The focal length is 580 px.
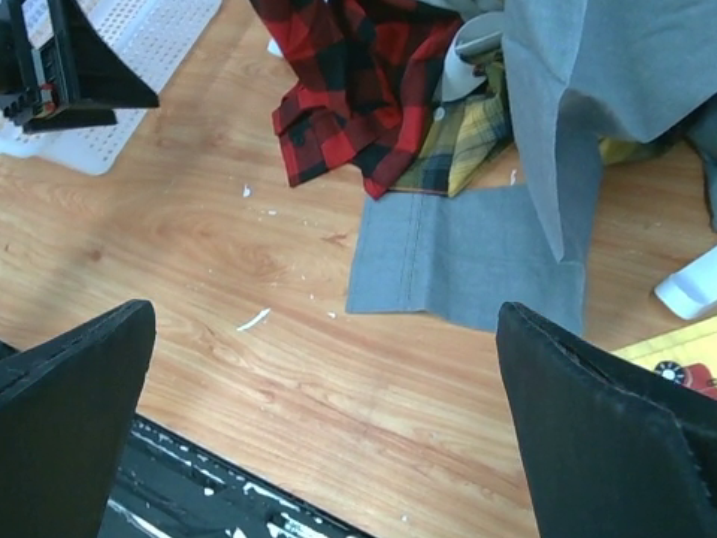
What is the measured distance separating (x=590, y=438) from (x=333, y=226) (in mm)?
435

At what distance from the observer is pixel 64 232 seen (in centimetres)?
62.2

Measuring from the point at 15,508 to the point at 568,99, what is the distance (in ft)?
0.809

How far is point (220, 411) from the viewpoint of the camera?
480 millimetres

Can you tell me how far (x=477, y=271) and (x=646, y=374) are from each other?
366 mm

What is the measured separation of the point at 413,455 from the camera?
1.384 feet

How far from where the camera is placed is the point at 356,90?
1.561 ft

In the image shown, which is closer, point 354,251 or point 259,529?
point 259,529

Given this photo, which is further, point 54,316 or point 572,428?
point 54,316

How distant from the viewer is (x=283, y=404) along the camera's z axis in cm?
46.7

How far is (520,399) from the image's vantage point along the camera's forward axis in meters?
0.134

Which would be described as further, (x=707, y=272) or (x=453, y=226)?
(x=453, y=226)

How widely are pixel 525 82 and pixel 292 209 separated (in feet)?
0.981

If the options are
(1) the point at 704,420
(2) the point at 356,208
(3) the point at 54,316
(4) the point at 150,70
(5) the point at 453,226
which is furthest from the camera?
(4) the point at 150,70

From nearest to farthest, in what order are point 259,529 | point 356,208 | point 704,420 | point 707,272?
point 704,420 < point 707,272 < point 259,529 < point 356,208

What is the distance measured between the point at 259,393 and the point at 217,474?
0.225 ft

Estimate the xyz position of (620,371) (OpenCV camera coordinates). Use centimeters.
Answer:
(4.4, 1.7, 9.9)

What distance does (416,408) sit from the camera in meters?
0.435

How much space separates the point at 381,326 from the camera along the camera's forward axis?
46.9 centimetres

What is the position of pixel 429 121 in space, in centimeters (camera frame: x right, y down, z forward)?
(6.2, -12.9, 50.5)

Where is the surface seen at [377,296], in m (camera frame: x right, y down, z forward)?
(0.015, 0.022, 0.476)

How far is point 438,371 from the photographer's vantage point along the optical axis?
0.442 metres

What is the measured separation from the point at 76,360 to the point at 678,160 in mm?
469
